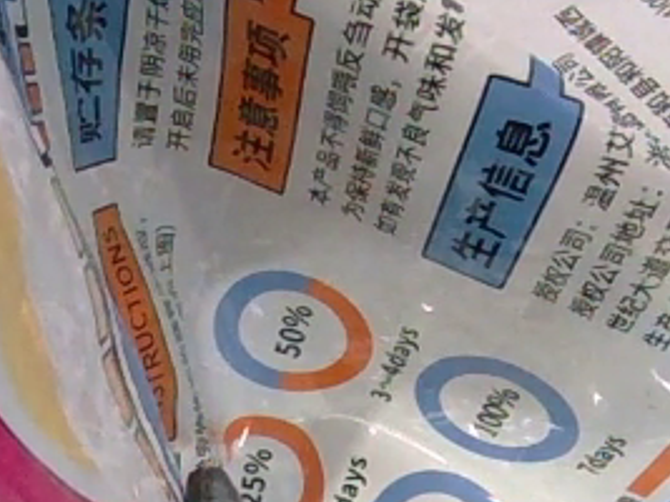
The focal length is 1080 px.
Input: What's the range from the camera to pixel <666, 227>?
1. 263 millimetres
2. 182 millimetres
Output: 2
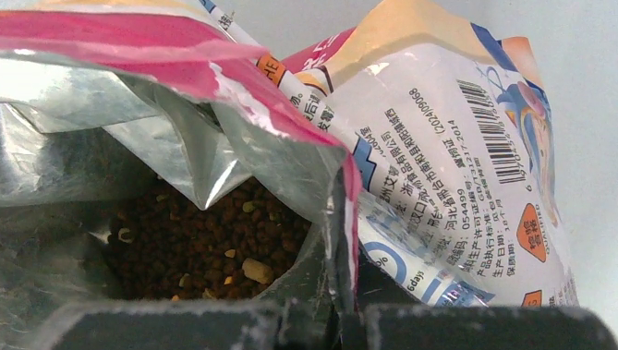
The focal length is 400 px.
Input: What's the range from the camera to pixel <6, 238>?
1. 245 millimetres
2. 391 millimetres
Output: 1
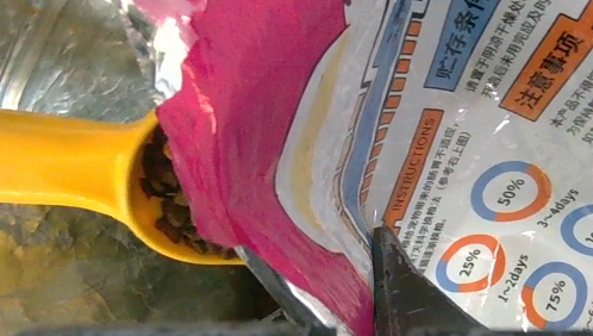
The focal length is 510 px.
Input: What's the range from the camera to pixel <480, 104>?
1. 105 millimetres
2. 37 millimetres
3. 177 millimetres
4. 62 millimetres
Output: 3
